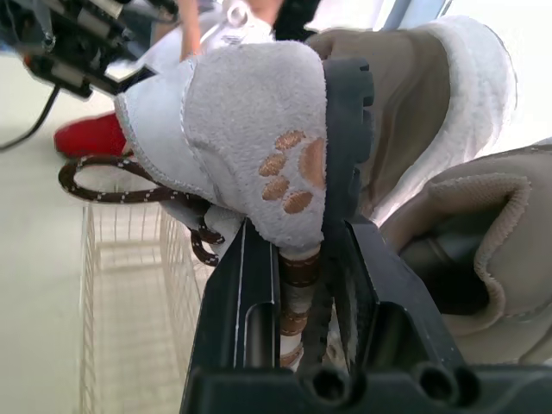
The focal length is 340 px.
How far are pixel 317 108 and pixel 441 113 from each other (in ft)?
0.354

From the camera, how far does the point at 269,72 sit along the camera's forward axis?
68mm

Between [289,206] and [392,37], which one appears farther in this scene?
[392,37]

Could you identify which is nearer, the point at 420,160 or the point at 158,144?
the point at 158,144

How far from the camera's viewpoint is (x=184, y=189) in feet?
0.255

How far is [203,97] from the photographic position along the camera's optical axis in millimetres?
68

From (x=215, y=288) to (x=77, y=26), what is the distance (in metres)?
0.214

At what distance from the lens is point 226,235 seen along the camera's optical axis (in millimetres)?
93

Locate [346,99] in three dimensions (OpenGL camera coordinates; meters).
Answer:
(0.015, 0.023, -0.073)

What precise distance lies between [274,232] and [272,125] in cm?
2.2

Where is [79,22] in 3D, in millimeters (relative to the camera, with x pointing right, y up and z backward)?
(-119, 110, -201)

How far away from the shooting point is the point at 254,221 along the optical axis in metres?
0.071

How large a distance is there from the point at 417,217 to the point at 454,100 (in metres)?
0.067

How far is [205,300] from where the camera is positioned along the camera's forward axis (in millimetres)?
62

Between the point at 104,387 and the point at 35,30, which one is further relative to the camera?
the point at 104,387

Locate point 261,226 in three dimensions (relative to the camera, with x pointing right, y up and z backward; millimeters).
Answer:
(-3, -4, -71)

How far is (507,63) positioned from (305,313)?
145 mm

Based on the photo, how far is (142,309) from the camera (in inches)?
12.94

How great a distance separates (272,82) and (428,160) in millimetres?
122

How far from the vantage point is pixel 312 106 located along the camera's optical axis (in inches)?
2.66

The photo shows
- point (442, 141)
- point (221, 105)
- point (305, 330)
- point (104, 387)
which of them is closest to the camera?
point (221, 105)

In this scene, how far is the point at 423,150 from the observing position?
16.2cm

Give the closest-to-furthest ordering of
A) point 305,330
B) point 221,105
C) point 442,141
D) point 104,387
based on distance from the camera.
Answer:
1. point 221,105
2. point 305,330
3. point 442,141
4. point 104,387
